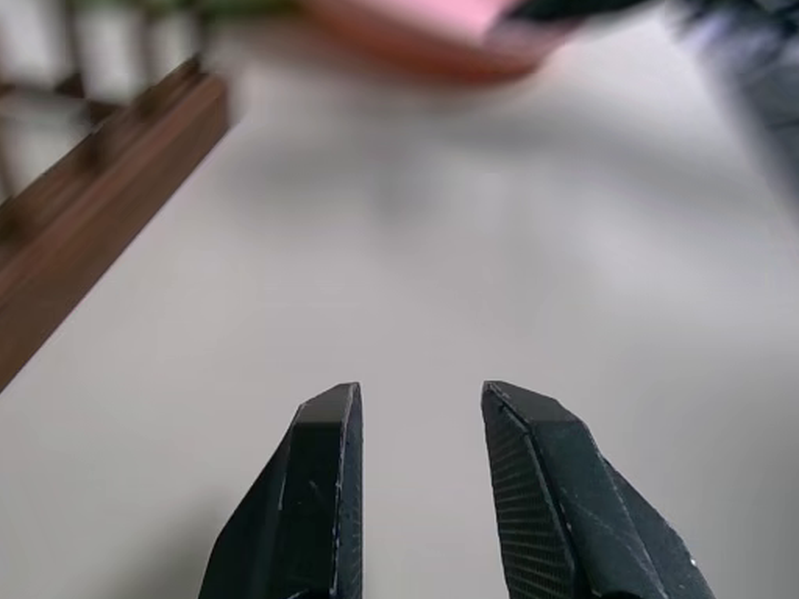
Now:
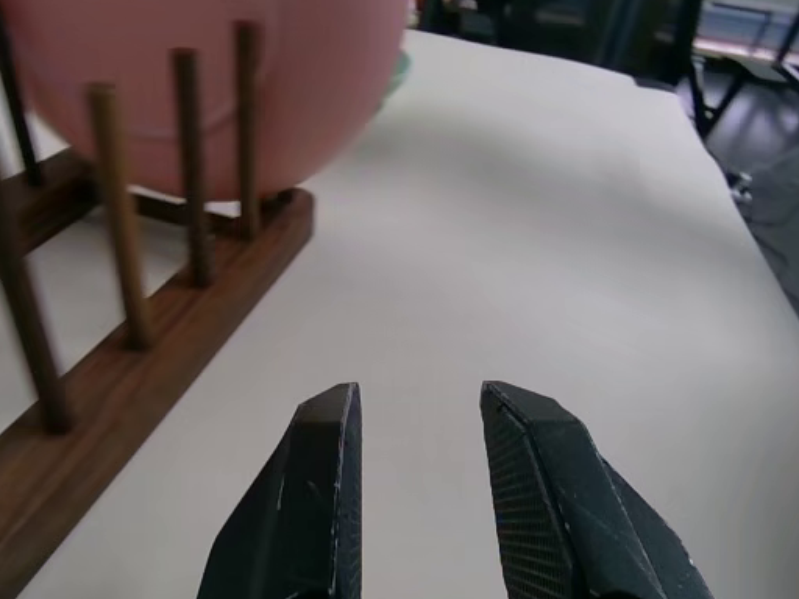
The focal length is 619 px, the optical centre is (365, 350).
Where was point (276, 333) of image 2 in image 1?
[193, 225]
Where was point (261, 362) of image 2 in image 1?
[175, 257]
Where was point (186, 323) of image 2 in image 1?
[78, 212]
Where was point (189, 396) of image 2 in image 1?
[88, 299]
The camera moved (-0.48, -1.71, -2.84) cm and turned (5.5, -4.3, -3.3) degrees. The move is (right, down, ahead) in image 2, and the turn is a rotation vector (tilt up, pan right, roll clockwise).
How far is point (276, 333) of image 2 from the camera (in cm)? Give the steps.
Match in image 1: (193, 225)
Lens distortion: small
Without the rotation = (193, 225) rotated by (-5.5, 4.3, 3.3) degrees = (250, 279)
Shift in y = 279 - 333 = -54 px
Pixels from centre = 279 - 350 = -71 px
Depth = (focal length * move down - pixels from centre * move ahead) / shift = (619 * (-1.71) - (-71) * (-2.84)) / (-54) = (-1058.49 - 201.64) / (-54) = -1260.13 / (-54) = 23.3 cm
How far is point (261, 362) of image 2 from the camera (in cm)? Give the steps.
Match in image 1: (175, 257)
Lens distortion: small
Without the rotation = (175, 257) rotated by (-5.5, 4.3, 3.3) degrees = (230, 309)
Shift in y = 309 - 362 = -53 px
Pixels from centre = 309 - 350 = -41 px
Depth = (focal length * move down - pixels from centre * move ahead) / shift = (619 * (-1.71) - (-41) * (-2.84)) / (-53) = (-1058.49 - 116.44) / (-53) = -1174.93 / (-53) = 22.2 cm
